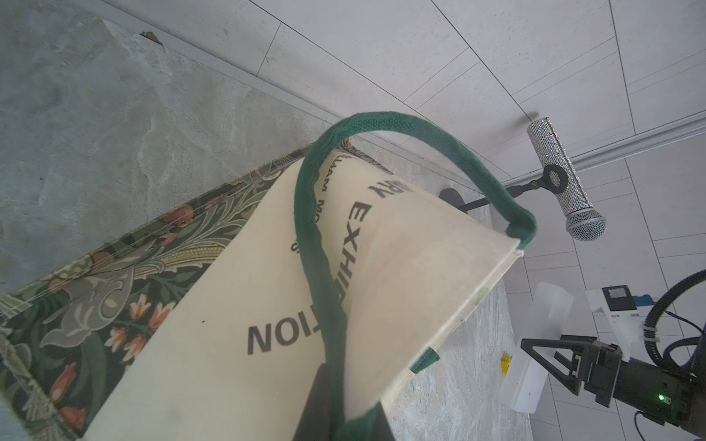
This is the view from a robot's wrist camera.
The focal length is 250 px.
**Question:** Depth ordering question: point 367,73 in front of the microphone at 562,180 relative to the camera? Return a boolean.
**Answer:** true

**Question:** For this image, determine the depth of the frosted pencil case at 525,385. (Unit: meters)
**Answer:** 0.419 m

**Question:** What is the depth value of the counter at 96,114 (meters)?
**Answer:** 0.225 m

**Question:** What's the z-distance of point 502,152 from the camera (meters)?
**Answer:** 0.617 m

